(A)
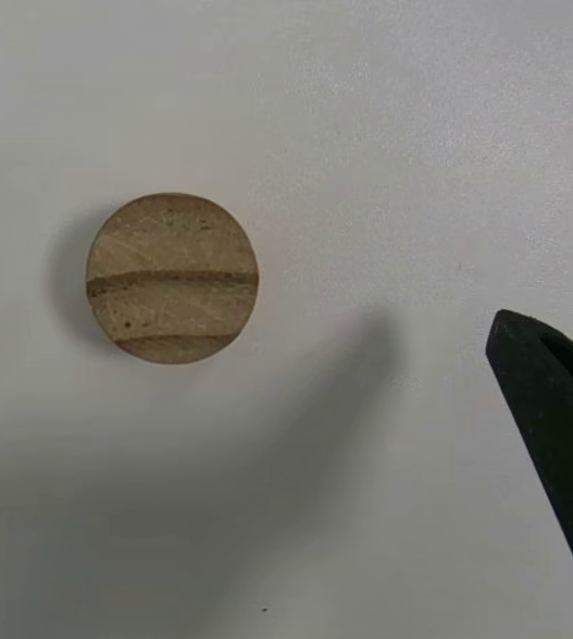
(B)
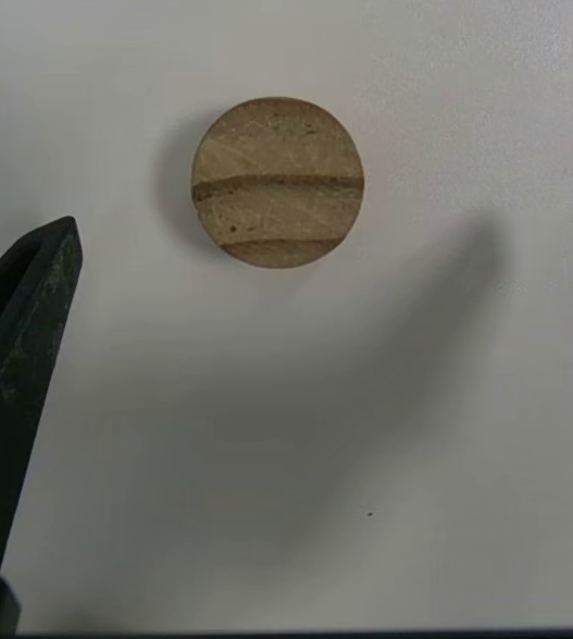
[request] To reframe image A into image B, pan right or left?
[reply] Left
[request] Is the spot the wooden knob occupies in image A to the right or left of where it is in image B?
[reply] Left
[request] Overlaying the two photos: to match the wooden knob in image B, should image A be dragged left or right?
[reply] Right
